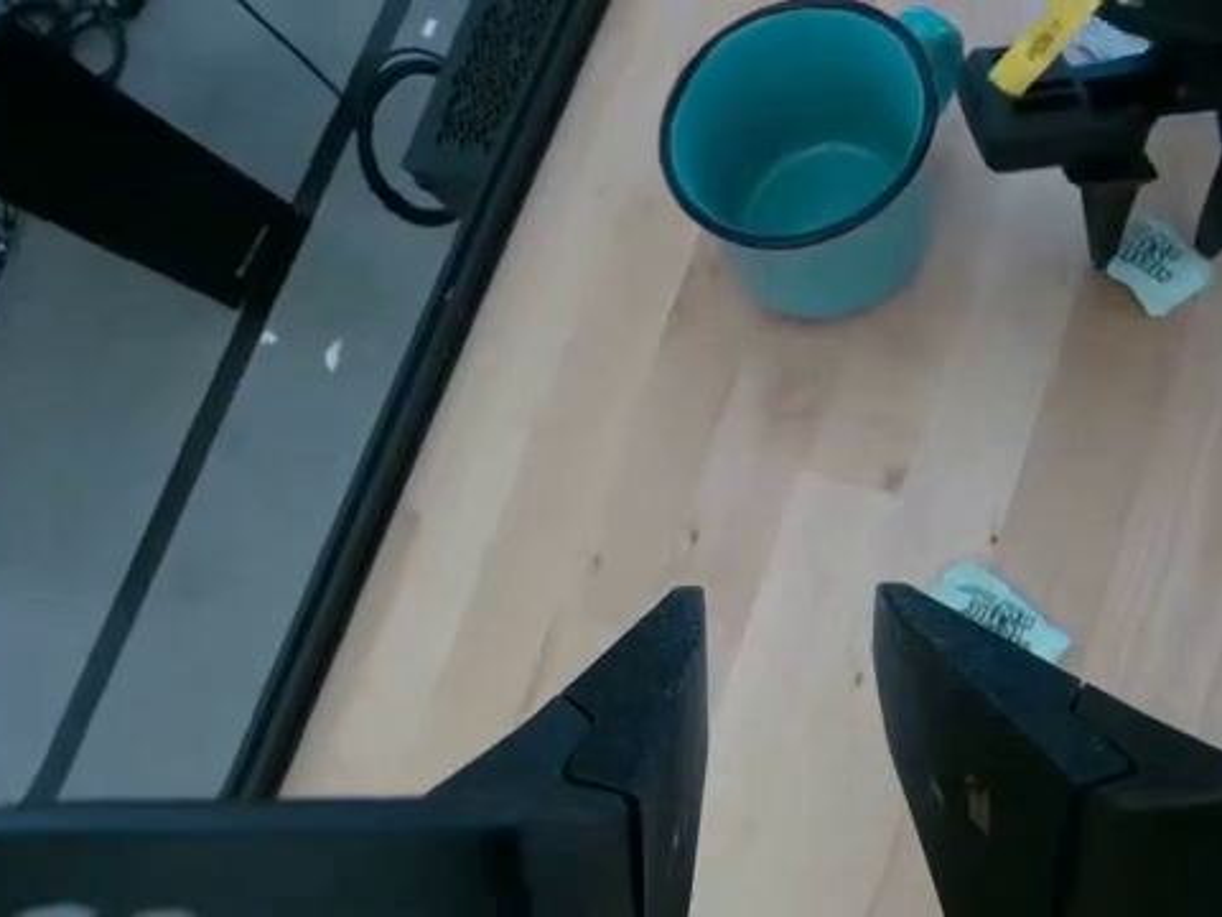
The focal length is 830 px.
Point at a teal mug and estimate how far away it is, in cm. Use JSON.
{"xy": [815, 90], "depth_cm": 37.8}
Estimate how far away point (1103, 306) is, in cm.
37.2
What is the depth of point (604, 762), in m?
0.062
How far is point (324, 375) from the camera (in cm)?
153.5
